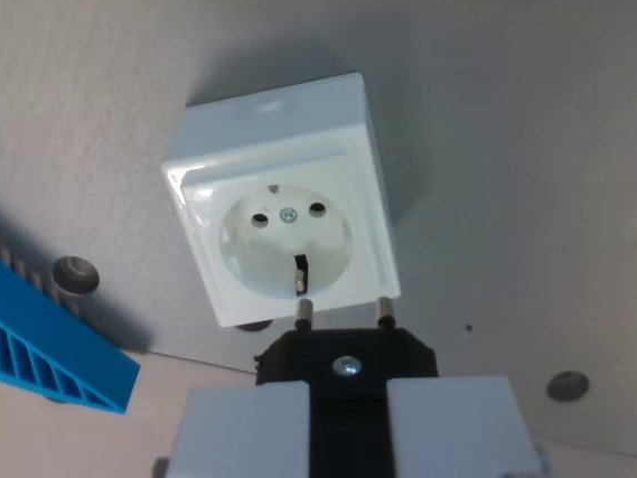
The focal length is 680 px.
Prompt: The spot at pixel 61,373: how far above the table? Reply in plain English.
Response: It's 0.029 m up.

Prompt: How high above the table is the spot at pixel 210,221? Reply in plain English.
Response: It's 0.050 m up.

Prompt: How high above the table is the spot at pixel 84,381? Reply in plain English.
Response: Its height is 0.033 m.

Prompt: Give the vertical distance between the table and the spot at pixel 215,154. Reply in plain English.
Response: It's 0.046 m up.

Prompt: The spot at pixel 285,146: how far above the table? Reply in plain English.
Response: Its height is 0.045 m.

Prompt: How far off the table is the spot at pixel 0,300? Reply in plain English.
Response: It's 0.024 m up.

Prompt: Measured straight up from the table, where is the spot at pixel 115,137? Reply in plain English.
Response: It's 0.000 m up.

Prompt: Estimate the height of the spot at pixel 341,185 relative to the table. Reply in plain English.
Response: It's 0.048 m up.

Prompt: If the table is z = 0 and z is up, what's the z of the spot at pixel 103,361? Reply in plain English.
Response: Its height is 0.018 m.

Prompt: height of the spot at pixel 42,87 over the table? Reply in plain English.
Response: It's 0.000 m up.

